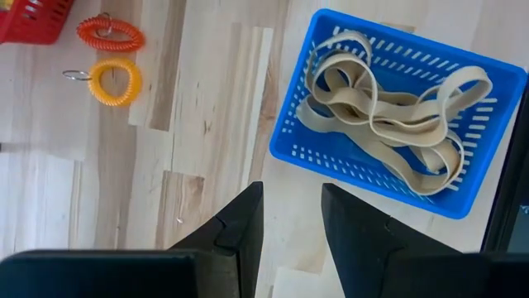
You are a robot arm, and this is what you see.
The left/right displacement of the yellow coil @ (124, 63) relative to the tool tip is 0.151 m left.
The left/right displacement of the orange coil @ (97, 23) relative to the tool tip is 0.175 m left.
The left/right displacement of the red basket @ (31, 23) relative to the tool tip is 0.221 m left.
The left/right displacement of the blue basket @ (414, 61) relative to the tool tip is 0.107 m right.
The axial distance from the jaws to the blue basket @ (414, 61) is 0.126 m.
In the pointing direction, the distance still to close between the jaws and the orange coil @ (97, 23) is 0.187 m.
Looking through the wrist camera, the vertical separation between the gripper's forward line and the blue basket @ (414, 61) is 0.050 m up.
In the end effector frame, the vertical misalignment between the approach axis and the red basket @ (31, 23) is 0.081 m up.
